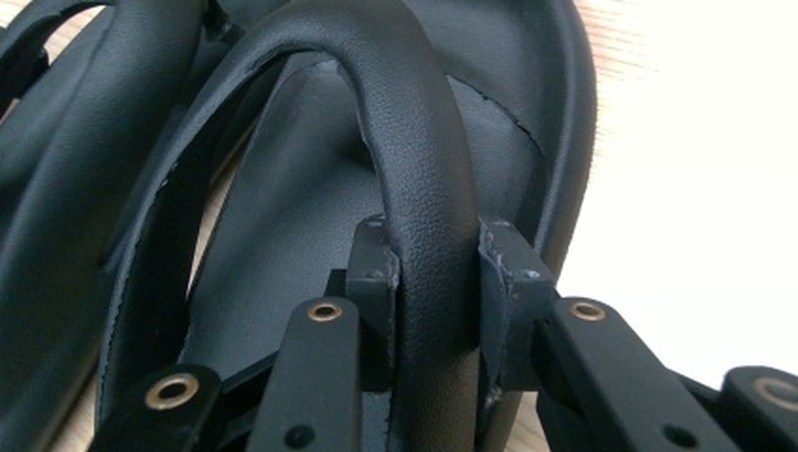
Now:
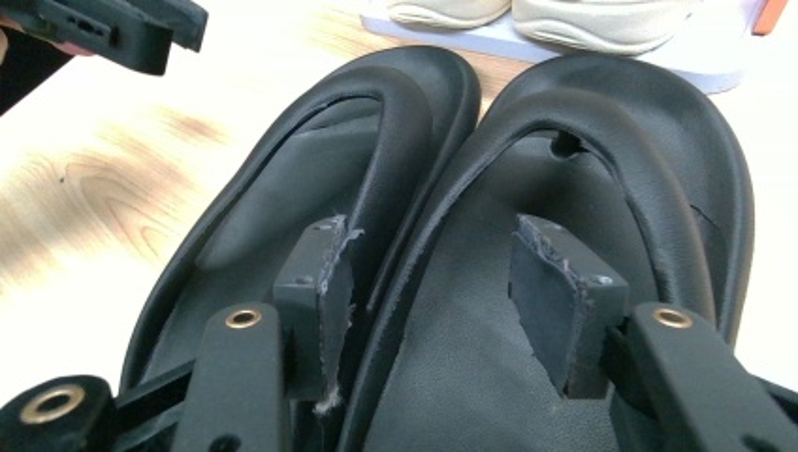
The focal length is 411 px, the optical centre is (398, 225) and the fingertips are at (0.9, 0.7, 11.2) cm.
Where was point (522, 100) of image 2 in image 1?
[277, 11]
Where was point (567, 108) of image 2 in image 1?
[320, 17]
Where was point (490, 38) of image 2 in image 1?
out of view
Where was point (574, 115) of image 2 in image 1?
[328, 28]
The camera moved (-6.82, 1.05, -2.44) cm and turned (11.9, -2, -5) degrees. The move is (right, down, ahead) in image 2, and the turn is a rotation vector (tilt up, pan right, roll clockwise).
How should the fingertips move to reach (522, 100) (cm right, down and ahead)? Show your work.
Same point in image 1: (277, 11)
Lens distortion: small
With the camera's turn undone = (277, 11) rotated by (-11.9, 2, 5) degrees = (315, 103)
Parallax in x = 315 − 522 = -207 px
Pixels from centre = 315 − 398 = -83 px
Depth = (focal length × move right − pixels from centre × move ahead) / parallax = (411 × (-6.82) − (-83) × (-2.44)) / (-207) = (-2803.02 − 202.52) / (-207) = -3005.54 / (-207) = 14.5 cm
Right of the camera = (x − centre x) × depth / focal length = (522 − 398) × 14.5 / 411 = 4.4 cm
Down from the camera = (y − centre y) × depth / focal length = (100 − 225) × 14.5 / 411 = -4.4 cm
From the fingertips = (right, down, depth) − fingertips = (4.4, -4.4, 14.5) − (0.9, 0.7, 11.2) = (3.5, -5.1, 3.3) cm
Would closing now pinch that exact spot? no
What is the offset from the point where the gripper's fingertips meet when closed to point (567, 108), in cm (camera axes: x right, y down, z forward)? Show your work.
Same point in image 1: (320, 17)
Lens distortion: small
With the camera's turn undone = (320, 17) rotated by (-11.9, 2, 5) degrees = (354, 111)
Parallax in x = 354 − 567 = -213 px
Pixels from centre = 354 − 398 = -44 px
Depth = (focal length × move right − pixels from centre × move ahead) / parallax = (411 × (-6.82) − (-44) × (-2.44)) / (-213) = (-2803.02 − 107.36) / (-213) = -2910.38 / (-213) = 13.7 cm
Right of the camera = (x − centre x) × depth / focal length = (567 − 398) × 13.7 / 411 = 5.6 cm
Down from the camera = (y − centre y) × depth / focal length = (108 − 225) × 13.7 / 411 = -3.9 cm
From the fingertips = (right, down, depth) − fingertips = (5.6, -3.9, 13.7) − (0.9, 0.7, 11.2) = (4.7, -4.6, 2.5) cm
Would closing now pinch that exact spot? no
